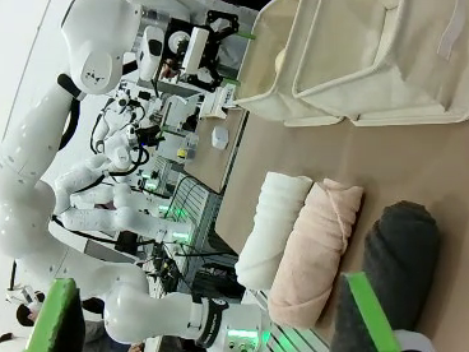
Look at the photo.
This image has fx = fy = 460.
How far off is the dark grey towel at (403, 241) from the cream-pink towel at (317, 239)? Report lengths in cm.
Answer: Just about 19.2 cm.
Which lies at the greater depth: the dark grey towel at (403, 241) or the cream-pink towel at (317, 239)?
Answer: The more distant is the cream-pink towel.
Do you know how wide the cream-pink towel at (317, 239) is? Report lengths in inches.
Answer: I'd put it at 3.1 in.
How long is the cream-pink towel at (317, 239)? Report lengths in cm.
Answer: 21.4 cm, roughly.
